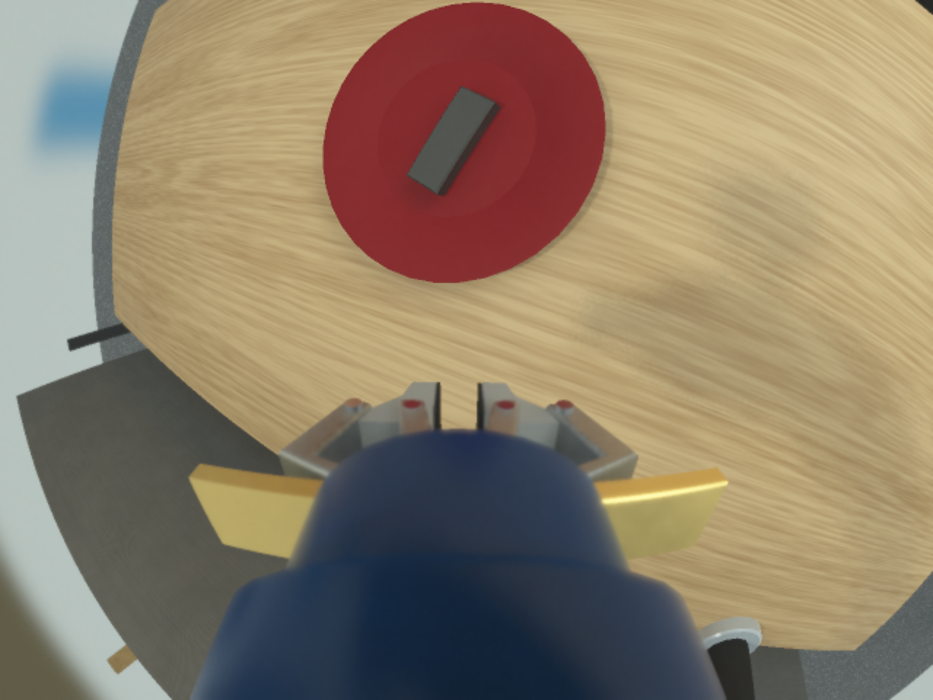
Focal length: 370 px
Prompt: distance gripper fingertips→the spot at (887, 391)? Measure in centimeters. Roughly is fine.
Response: 35 cm

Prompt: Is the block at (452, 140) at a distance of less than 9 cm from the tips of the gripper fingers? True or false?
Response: False

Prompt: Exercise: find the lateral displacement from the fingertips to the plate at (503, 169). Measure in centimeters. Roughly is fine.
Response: Right by 3 cm

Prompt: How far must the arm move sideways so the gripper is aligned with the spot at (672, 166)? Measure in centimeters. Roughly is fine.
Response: Right by 14 cm

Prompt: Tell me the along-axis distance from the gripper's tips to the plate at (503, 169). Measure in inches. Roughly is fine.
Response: 7 in

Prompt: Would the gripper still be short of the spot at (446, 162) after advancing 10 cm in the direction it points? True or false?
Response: True

